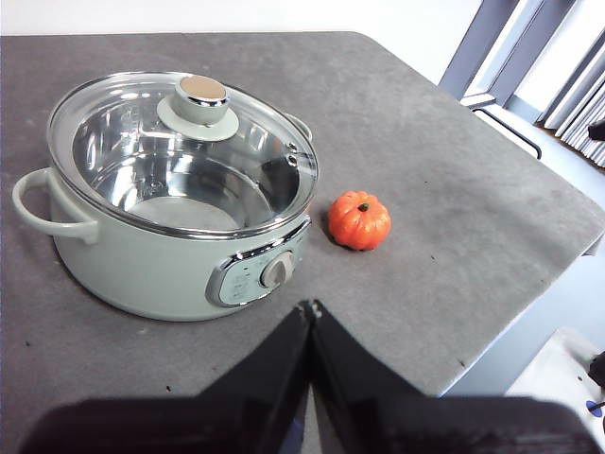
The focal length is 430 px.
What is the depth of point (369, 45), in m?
1.133
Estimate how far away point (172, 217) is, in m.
0.501
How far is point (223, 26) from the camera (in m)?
0.939
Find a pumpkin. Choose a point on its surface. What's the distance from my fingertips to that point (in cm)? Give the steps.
Where the fingertips would meet: pixel (309, 314), depth ≈ 13.3 cm
Pumpkin: pixel (359, 220), depth ≈ 54.8 cm
Forward = object depth - fingertip depth = 54.8 - 13.3 = 41.5 cm
Right of the fingertips ≈ 6.4 cm
Down from the fingertips ≈ -3.5 cm
Total distance = √(forward² + right² + down²) = √(41.5² + 6.4² + (-3.5)²) = 42.1 cm
